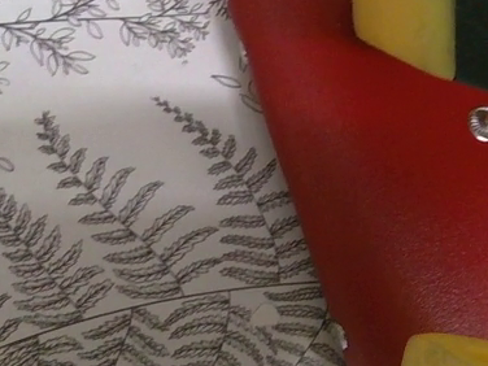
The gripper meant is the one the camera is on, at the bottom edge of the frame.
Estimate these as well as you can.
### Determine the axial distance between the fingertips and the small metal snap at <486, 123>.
4.3cm

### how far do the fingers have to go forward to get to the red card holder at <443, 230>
3.0cm

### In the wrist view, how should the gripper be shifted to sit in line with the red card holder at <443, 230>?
right by 5.9cm; up by 0.8cm

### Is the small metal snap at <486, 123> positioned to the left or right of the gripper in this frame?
right

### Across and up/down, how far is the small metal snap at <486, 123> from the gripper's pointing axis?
right by 7.1cm; up by 2.9cm

